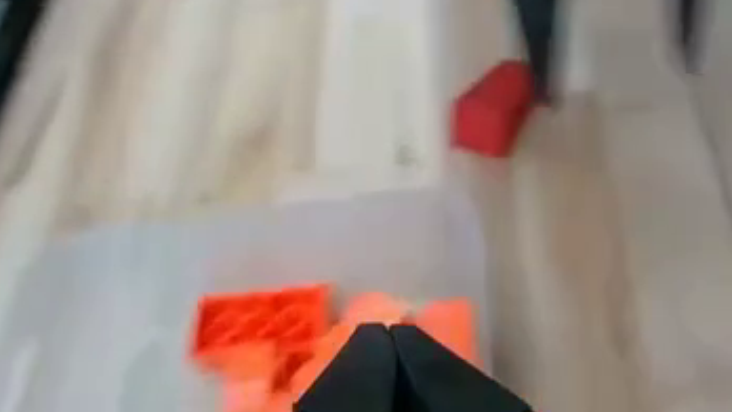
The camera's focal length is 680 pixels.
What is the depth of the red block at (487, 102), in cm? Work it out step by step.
Actual size ≈ 3.6 cm
Opposite edges: (460, 94), (524, 115)
Size in pixels = √((524 − 460)² + (115 − 94)²) = 67 px
Distance from the camera = focal length × actual size / size in pixels = 680 × 3.6 / 67 = 36.5 cm
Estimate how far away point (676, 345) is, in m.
0.275
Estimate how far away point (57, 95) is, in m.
0.494
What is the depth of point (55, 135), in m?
0.469
